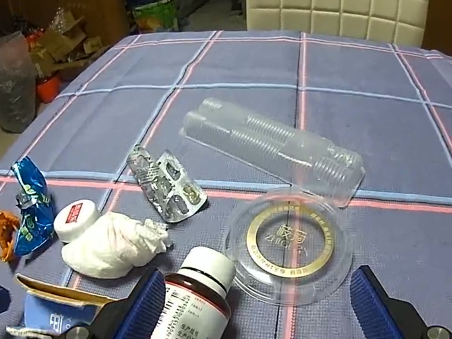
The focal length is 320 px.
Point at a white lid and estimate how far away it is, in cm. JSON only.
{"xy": [202, 258], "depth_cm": 16.4}
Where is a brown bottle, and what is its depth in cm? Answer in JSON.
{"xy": [196, 313], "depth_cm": 13.9}
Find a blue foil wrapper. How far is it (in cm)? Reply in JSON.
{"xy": [35, 203], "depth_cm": 20.5}
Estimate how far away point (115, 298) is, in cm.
18.4
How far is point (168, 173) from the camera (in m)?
0.228
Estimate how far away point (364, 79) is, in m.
0.370
